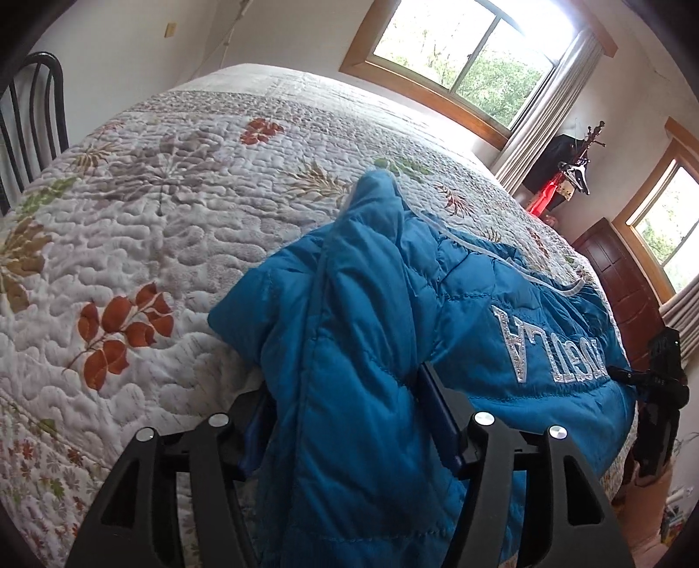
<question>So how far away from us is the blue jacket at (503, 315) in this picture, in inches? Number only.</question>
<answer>6.1</answer>
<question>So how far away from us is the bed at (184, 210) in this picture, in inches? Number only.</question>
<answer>7.5</answer>
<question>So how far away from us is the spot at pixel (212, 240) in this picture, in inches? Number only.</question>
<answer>7.2</answer>
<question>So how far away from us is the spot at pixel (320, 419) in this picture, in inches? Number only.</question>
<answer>3.2</answer>
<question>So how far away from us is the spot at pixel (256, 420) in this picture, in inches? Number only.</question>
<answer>3.0</answer>
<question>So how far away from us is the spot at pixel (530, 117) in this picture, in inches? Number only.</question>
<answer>55.7</answer>
